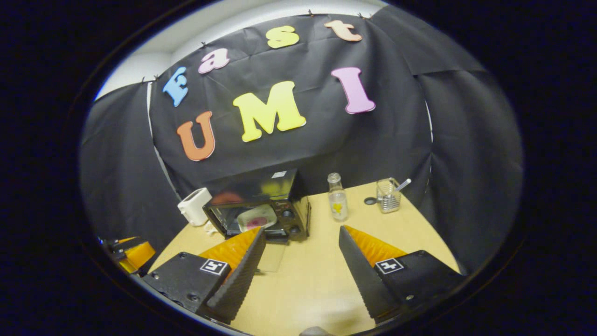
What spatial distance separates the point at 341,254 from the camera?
351 mm

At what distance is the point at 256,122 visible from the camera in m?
0.726

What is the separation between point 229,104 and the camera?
0.687 m

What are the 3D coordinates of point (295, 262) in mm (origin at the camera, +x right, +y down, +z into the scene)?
(-11, 298, 355)

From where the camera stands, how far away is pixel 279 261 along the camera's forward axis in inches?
14.61

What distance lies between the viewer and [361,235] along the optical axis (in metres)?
0.115

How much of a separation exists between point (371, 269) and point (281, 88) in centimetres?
81.6

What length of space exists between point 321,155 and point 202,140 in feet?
2.290

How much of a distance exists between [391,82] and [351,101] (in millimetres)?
308

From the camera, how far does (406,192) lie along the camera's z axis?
2.505 ft

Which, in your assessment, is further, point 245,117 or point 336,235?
point 245,117

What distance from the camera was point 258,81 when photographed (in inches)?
25.15

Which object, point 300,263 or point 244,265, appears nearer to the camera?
point 244,265

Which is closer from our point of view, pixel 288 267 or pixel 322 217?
pixel 288 267

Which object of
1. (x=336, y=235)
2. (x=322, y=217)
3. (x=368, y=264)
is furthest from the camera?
(x=322, y=217)

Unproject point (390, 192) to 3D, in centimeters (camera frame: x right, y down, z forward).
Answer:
(31.4, 8.3, 44.0)

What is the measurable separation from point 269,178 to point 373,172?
0.553 m

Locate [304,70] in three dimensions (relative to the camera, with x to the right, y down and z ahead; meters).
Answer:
(0.031, -0.596, 0.601)

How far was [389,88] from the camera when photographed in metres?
0.570

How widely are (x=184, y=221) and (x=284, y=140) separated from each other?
3.058 feet

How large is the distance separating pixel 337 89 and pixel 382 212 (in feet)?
2.158

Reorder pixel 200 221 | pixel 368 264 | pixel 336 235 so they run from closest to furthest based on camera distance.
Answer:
pixel 368 264 → pixel 336 235 → pixel 200 221

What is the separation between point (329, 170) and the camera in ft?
2.506
